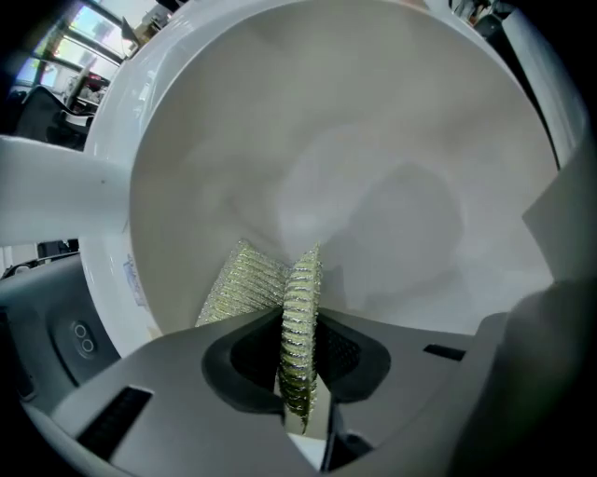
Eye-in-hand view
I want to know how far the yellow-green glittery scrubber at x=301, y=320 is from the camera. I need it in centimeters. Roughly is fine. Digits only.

8

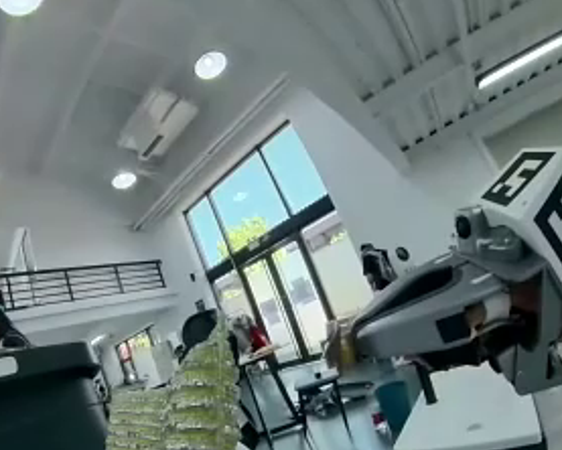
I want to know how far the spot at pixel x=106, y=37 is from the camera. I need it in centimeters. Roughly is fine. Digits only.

350

